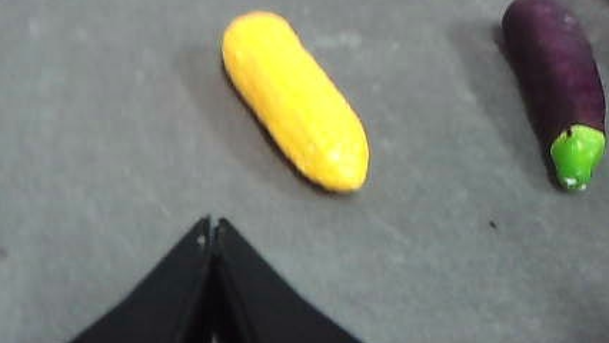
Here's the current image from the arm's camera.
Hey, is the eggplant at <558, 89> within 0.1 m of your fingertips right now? no
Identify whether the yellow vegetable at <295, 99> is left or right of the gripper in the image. right
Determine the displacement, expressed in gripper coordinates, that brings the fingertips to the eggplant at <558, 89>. right: 0.185 m, then down: 0.041 m, then forward: 0.216 m
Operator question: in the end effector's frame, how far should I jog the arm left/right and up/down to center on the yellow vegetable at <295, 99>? right: 0.040 m, then down: 0.034 m
